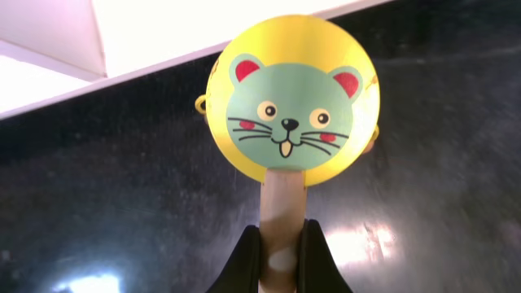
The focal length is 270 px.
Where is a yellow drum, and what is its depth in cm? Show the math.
Pixel: (290, 101)
Edges: (221, 149), (366, 53)
Apparent size = sqrt((366 - 221)^2 + (149 - 53)^2) = 174 px
Physical size: about 5.1 cm
Depth = focal length * physical size / apparent size = 270 * 5.1 / 174 = 7.9 cm
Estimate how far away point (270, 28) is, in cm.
7.5
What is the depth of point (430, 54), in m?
0.23
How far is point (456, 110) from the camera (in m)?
0.23
